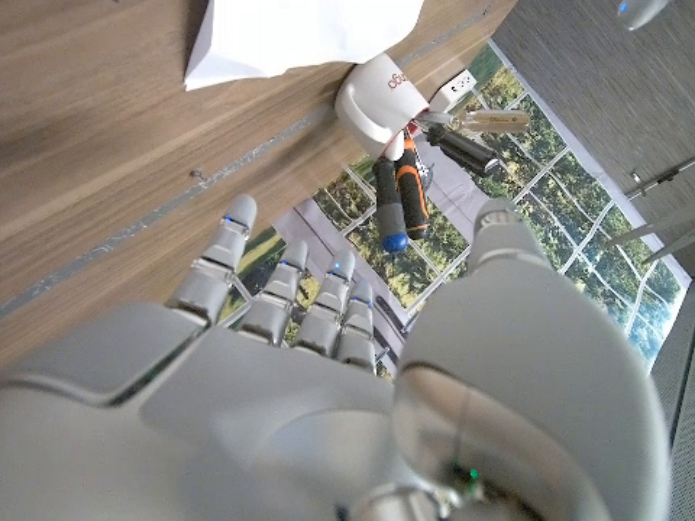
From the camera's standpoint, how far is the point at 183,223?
1.200ft

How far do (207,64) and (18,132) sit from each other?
10.5cm

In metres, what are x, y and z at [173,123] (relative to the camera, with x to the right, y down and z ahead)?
(-0.128, -0.092, 0.242)

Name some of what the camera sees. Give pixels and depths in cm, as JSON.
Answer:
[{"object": "pen cup", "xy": [384, 93], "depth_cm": 37.7}]

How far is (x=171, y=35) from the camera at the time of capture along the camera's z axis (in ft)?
0.622

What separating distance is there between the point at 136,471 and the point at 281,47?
283 mm

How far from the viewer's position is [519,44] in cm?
170.0

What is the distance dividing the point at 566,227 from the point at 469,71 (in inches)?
19.46

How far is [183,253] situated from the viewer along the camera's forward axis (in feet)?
1.412

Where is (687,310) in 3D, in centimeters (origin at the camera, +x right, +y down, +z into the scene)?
(183.1, 25.0, 169.1)

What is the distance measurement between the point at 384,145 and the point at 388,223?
0.289ft

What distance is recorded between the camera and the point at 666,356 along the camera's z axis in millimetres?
1577

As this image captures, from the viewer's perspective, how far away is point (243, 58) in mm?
226

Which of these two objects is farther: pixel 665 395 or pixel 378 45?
pixel 665 395

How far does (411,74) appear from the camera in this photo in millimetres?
576

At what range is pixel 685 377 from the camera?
1.430 m

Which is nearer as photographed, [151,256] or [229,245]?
[229,245]
